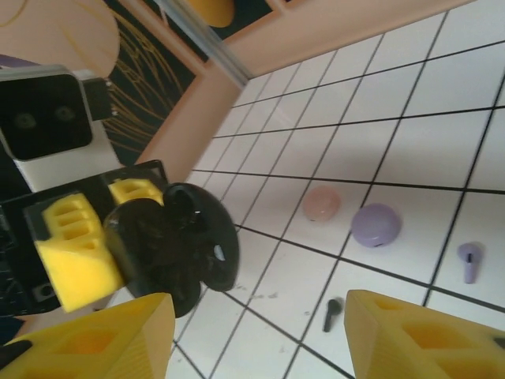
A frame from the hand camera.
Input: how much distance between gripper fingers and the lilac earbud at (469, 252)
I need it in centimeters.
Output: approx. 23.7 cm
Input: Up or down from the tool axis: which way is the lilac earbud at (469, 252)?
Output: down
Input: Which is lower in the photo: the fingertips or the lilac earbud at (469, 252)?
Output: the fingertips
